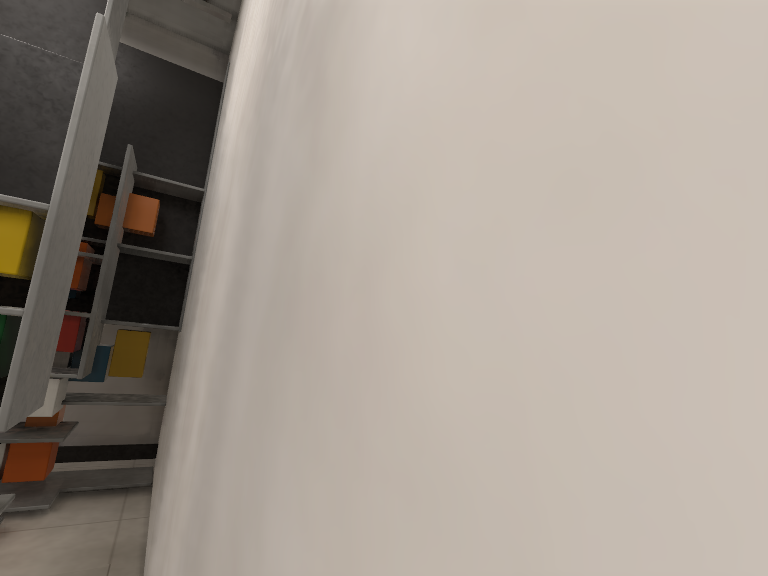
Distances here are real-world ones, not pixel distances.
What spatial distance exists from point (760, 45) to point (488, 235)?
7.6 centimetres

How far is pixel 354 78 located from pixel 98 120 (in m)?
1.965

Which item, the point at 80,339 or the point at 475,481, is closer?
the point at 475,481

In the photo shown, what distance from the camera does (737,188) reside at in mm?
75

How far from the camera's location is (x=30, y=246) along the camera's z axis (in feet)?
4.774

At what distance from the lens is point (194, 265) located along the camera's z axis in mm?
2736

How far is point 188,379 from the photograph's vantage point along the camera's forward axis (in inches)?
52.94

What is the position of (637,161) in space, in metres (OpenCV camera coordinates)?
(0.062, -0.031, 0.093)

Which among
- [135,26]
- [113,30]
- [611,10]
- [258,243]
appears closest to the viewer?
[611,10]

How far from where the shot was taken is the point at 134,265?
121.38 inches

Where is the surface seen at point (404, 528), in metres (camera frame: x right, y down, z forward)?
(0.008, 0.094, 0.149)

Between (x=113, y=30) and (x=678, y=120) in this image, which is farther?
(x=113, y=30)

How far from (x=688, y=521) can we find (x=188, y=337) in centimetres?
201.7

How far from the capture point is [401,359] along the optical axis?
0.558 ft

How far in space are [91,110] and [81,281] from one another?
1.456m

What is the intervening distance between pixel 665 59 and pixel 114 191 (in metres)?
3.620

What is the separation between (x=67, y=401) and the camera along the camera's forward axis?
256.7cm

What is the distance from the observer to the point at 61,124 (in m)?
1.760

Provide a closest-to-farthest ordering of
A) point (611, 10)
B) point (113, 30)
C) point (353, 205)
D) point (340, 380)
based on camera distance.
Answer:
point (611, 10), point (340, 380), point (353, 205), point (113, 30)

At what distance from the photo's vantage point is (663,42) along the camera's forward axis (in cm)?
9.2

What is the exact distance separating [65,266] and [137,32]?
3161 mm

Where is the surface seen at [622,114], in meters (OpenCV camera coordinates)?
(0.062, -0.045, 0.098)
